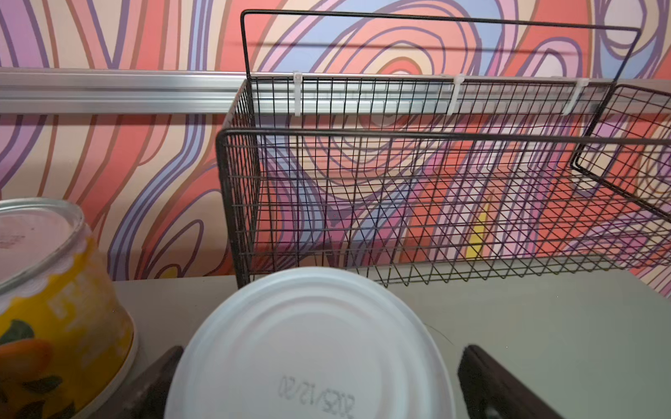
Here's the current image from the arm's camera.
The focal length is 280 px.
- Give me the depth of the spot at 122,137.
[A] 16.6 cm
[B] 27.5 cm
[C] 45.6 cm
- [B]
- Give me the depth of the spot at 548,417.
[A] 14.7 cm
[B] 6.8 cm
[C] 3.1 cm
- [B]
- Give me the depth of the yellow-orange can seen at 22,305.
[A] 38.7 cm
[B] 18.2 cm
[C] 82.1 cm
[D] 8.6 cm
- [D]
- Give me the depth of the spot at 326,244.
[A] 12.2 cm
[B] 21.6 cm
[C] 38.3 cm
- [C]
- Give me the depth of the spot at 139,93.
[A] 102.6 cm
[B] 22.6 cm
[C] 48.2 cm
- [B]
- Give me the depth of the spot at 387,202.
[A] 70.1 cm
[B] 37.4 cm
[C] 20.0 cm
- [B]
